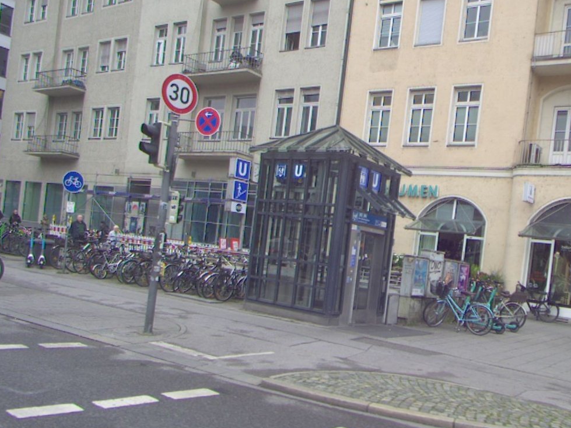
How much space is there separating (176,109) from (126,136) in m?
27.3

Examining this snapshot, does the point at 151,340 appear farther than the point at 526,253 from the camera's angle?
No

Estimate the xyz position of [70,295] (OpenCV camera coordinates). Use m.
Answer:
(-4.32, 1.66, 12.68)

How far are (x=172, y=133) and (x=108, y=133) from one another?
5.79 m

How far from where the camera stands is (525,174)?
746 inches

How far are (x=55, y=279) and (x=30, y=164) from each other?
2917cm

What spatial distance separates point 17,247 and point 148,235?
9230 mm

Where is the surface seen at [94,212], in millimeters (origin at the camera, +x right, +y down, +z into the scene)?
(-11177, 39, 37359)

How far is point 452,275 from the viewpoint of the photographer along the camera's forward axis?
14.7 m

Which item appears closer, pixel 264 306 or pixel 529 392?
pixel 529 392

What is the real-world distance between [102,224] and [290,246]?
1986 centimetres

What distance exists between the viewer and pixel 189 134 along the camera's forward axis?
32.0 m

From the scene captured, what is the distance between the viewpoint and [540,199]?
18.5 meters

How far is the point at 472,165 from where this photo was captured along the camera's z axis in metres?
21.0

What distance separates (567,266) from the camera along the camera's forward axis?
66.7 feet

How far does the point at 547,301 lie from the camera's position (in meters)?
18.0

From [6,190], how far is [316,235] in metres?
37.4

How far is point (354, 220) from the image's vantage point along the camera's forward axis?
12.1m

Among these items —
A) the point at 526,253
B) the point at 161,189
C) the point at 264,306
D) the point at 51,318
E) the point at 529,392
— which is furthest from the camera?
the point at 161,189

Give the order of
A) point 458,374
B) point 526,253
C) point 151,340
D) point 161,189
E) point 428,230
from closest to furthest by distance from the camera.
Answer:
point 458,374 < point 151,340 < point 526,253 < point 428,230 < point 161,189

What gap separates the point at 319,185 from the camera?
1243 centimetres

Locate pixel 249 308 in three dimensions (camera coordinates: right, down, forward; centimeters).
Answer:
(-78, 205, 1313)

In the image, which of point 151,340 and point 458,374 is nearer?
point 458,374
